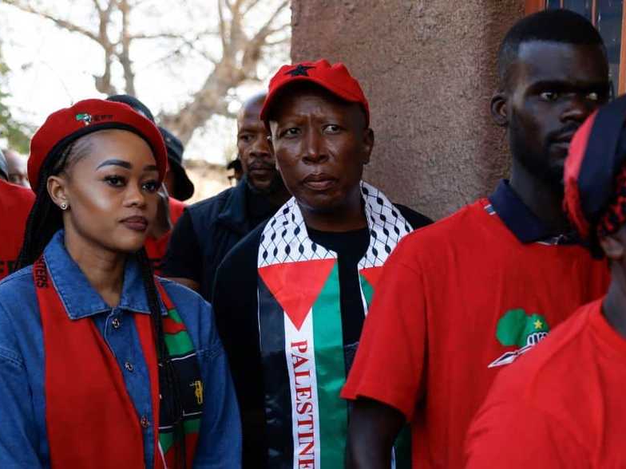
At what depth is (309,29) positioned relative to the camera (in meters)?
4.32

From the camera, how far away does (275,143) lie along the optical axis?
110 inches

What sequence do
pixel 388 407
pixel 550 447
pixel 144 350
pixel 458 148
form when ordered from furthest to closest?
pixel 458 148, pixel 144 350, pixel 388 407, pixel 550 447

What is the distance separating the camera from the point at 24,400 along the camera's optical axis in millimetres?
2161

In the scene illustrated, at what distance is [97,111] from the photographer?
2.51 meters

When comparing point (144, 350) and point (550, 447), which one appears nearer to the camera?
point (550, 447)

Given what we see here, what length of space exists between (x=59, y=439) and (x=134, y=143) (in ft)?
2.77

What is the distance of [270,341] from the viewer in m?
2.54

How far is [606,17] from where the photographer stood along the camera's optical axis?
10.0 feet

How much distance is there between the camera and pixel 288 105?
2.74 m

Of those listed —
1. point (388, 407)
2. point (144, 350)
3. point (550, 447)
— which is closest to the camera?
point (550, 447)

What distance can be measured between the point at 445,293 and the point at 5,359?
1086 millimetres

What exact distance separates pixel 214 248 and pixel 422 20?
1291 millimetres

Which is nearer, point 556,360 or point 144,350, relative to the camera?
point 556,360

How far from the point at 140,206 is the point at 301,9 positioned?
7.43 ft

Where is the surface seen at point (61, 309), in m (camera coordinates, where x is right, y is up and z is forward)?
(-0.66, -0.20, 2.29)

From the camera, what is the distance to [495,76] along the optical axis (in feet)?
11.0

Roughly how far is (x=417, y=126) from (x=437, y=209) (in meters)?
0.38

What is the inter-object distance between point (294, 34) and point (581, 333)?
320cm

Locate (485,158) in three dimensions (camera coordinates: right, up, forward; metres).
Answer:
(0.66, 0.29, 3.35)

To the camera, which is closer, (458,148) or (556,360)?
(556,360)

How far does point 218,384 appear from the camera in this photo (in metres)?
2.47

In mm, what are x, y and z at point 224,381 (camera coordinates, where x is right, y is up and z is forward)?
(-249, -416, 2473)
